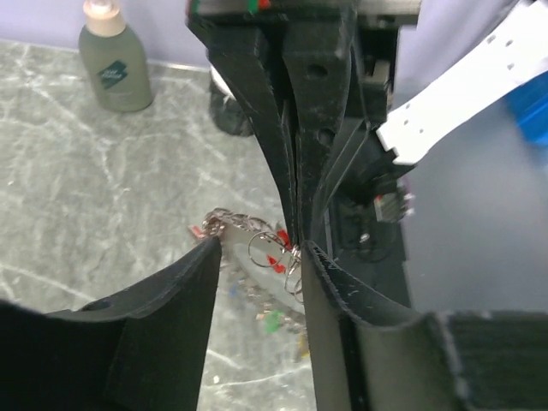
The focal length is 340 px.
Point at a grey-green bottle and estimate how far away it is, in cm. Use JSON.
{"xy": [111, 47], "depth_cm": 44.3}
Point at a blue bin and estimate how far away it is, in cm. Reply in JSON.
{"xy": [527, 100], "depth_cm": 71.3}
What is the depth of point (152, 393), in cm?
7.3
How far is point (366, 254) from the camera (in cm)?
51.5
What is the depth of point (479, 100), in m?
0.355
